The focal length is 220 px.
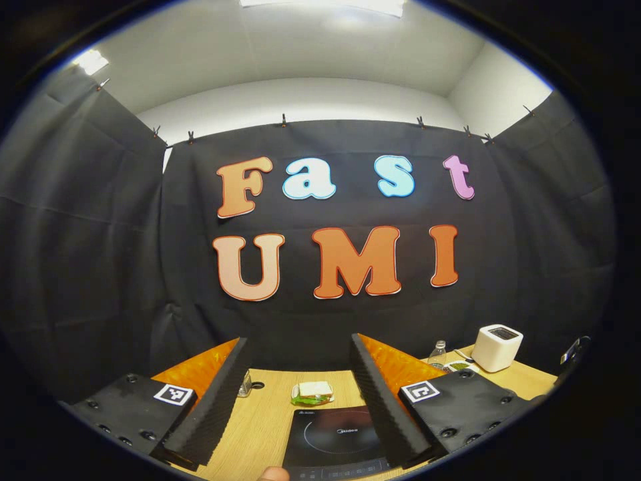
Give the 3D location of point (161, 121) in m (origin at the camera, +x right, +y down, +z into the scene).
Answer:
(-1.850, -1.673, 1.644)

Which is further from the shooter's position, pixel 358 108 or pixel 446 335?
pixel 358 108

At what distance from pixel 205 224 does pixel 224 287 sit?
35.4cm

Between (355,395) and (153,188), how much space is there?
1327 millimetres

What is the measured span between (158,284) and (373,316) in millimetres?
982

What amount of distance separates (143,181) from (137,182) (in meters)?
0.048

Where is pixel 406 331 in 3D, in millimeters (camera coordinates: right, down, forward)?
(417, 470, 857)

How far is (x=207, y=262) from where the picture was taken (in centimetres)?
89.3

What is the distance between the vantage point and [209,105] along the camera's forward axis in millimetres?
1633

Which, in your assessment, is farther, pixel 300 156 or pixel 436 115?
pixel 436 115

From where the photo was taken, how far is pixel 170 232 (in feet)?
2.775

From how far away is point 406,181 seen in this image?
0.926 meters

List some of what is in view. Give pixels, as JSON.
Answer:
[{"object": "cooktop", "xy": [337, 437]}]

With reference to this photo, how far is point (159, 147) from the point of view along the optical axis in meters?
0.810

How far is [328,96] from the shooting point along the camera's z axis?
161.5cm

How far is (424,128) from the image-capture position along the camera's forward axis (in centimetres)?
99.1

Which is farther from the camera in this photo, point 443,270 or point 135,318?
point 443,270

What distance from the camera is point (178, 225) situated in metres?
0.885
